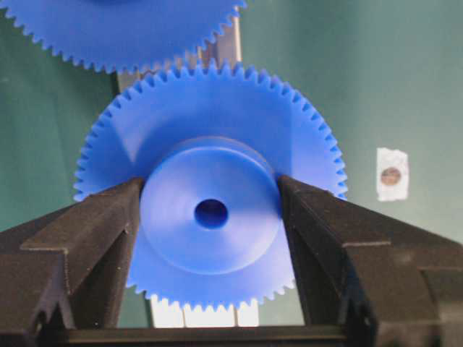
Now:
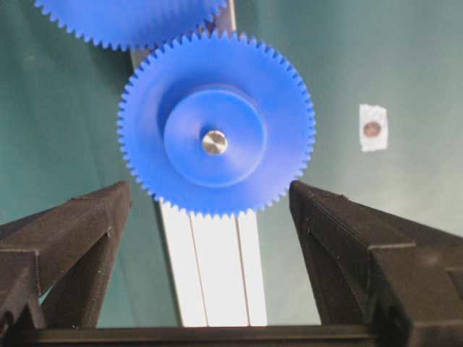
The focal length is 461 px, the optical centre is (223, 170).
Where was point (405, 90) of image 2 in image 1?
[430, 133]
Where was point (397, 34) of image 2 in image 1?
[423, 70]
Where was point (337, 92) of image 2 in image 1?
[353, 133]
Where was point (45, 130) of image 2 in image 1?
[17, 162]
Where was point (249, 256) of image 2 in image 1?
[245, 315]
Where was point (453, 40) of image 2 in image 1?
out of view
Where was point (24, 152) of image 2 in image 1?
out of view
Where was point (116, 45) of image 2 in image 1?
[99, 67]
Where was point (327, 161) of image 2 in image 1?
hidden
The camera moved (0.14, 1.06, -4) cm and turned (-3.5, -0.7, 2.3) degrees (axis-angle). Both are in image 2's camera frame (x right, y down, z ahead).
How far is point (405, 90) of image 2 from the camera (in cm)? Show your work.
Same point in image 1: (430, 133)
Lens distortion: small
Corrected for the turn = (430, 133) rotated by (3.5, 0.7, -2.3) degrees = (436, 96)
Disparity in x = 436 - 405 = 31 px
Pixels from centre = 436 - 223 = 213 px
Depth = (focal length * move right - pixels from centre * move ahead) / disparity = (461 * 0.14 - 213 * (-4)) / 31 = (64.54 - (-852)) / 31 = 916.54 / 31 = 29.6 cm
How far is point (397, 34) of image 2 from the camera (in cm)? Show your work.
Same point in image 1: (423, 70)
Lens distortion: small
Corrected for the turn = (423, 70) rotated by (3.5, 0.7, -2.3) degrees = (428, 31)
Disparity in x = 428 - 397 = 31 px
Pixels from centre = 428 - 223 = 205 px
Depth = (focal length * move right - pixels from centre * move ahead) / disparity = (461 * 0.14 - 205 * (-4)) / 31 = (64.54 - (-820)) / 31 = 884.54 / 31 = 28.5 cm
